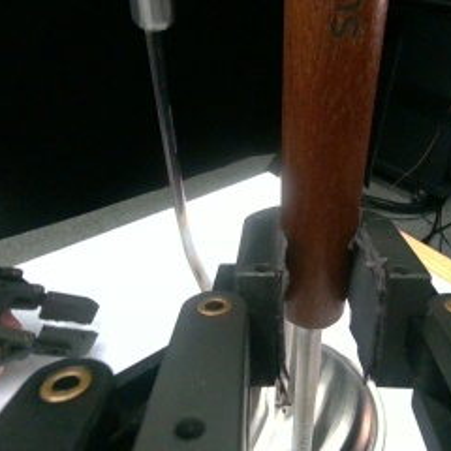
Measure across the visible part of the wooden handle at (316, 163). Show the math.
True size ≈ 1.7 cm
Edge pixels: (282, 162), (365, 165)
Size in the image = √((365 − 282)² + (165 − 162)²) = 83 px
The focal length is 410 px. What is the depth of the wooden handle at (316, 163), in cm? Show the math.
Distance = focal length × true size ÷ size in the image = 410 × 1.7 ÷ 83 = 8.4 cm
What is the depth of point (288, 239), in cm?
9.1
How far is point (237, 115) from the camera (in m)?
1.57
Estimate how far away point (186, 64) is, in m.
1.34
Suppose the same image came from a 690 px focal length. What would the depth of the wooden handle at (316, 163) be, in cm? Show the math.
Distance = focal length × true size ÷ size in the image = 690 × 1.7 ÷ 83 = 14.1 cm
